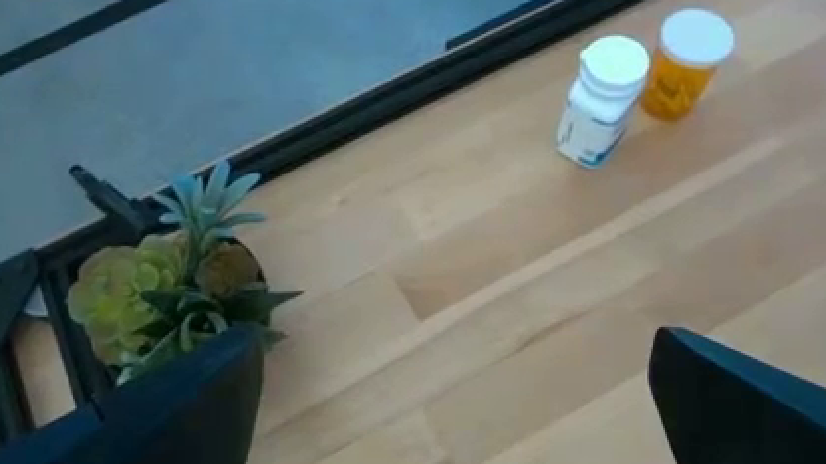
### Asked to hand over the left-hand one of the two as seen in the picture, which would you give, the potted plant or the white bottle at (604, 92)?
the potted plant

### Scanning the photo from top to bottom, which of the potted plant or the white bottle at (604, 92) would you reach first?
the white bottle

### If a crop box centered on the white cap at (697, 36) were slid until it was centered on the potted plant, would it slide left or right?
left

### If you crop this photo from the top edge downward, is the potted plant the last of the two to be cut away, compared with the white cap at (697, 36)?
yes

